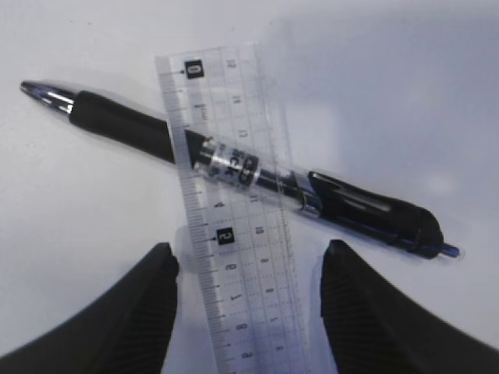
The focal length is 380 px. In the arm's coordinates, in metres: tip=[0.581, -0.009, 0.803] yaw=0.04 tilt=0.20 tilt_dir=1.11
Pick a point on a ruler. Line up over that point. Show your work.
Ruler: pixel (212, 87)
Going straight down, the gripper lands at: (245, 242)
Offset right in the picture ≈ -0.009 m
Offset up in the picture ≈ 0.050 m
Picture right, in the arm's axes = (cos(yaw), sin(yaw)) = (cos(0.04), sin(0.04)) = (0.999, 0.040)
Picture up, in the arm's axes = (-sin(yaw), cos(yaw)) = (-0.040, 0.999)
Move = offset right * picture right + offset up * picture up = -0.009 * (0.999, 0.040) + 0.050 * (-0.040, 0.999) = (-0.011, 0.050) m
Goal = tip + move = (0.581, -0.009) + (-0.011, 0.050) = (0.570, 0.041) m
Distance to move = sqrt((-0.011)^2 + 0.050^2) = 0.051 m
Lined up to begin with (within 0.02 m)? 0.051 >= 0.02, so no
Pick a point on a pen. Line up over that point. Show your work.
Pen: pixel (399, 224)
Going straight down, the gripper lands at: (245, 242)
Offset right in the picture ≈ 0.050 m
Offset up in the picture ≈ 0.006 m
Picture right, in the arm's axes = (cos(yaw), sin(yaw)) = (cos(0.04), sin(0.04)) = (0.999, 0.040)
Picture up, in the arm's axes = (-sin(yaw), cos(yaw)) = (-0.040, 0.999)
Move = offset right * picture right + offset up * picture up = 0.050 * (0.999, 0.040) + 0.006 * (-0.040, 0.999) = (0.050, 0.008) m
Goal = tip + move = (0.581, -0.009) + (0.050, 0.008) = (0.631, -0.001) m
Distance to move = sqrt(0.050^2 + 0.008^2) = 0.051 m
Lined up to begin with (within 0.02 m)? 0.051 >= 0.02, so no
